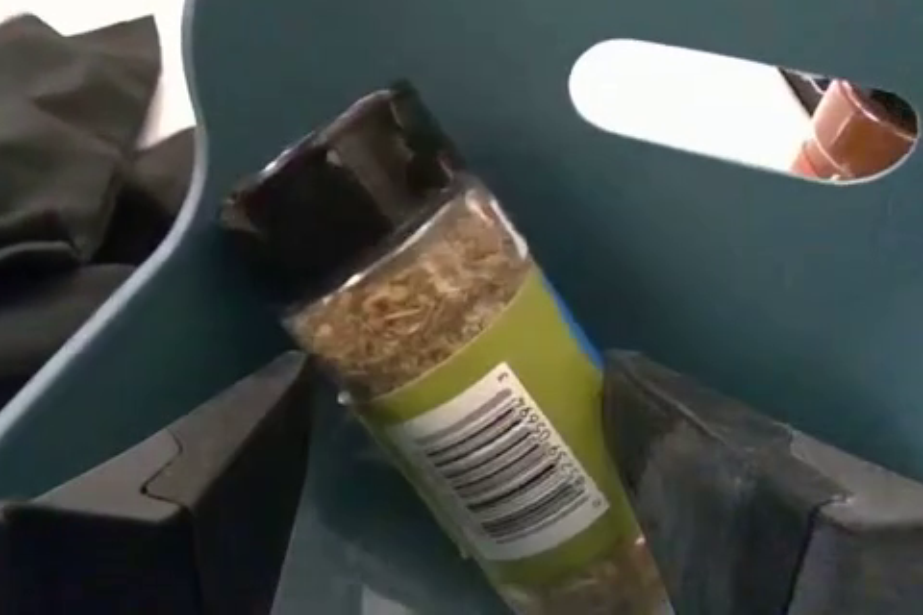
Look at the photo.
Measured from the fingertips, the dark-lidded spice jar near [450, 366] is 1.4 cm away.
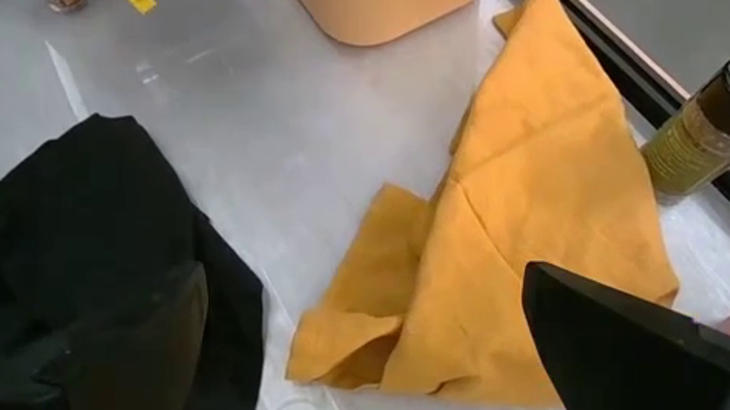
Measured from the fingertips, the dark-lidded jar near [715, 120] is 26.7 cm away.
